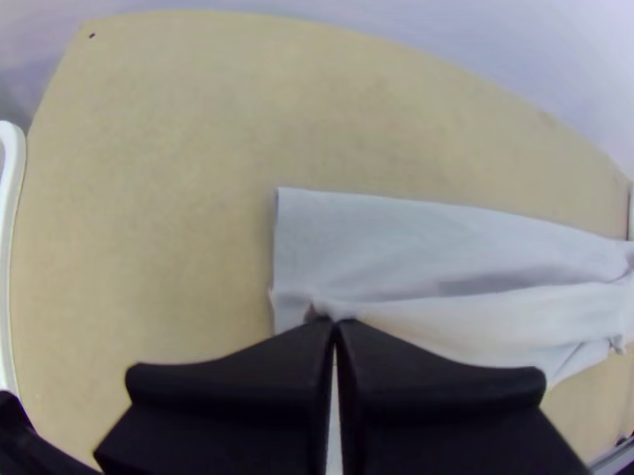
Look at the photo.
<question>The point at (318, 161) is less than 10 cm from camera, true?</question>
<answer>No</answer>
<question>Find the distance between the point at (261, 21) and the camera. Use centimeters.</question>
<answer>22 cm</answer>
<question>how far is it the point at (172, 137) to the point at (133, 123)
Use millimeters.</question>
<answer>36 mm</answer>
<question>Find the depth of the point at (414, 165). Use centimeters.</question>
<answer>23 cm</answer>
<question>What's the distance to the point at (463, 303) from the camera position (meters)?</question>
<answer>0.21 m</answer>
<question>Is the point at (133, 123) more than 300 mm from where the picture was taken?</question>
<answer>No</answer>
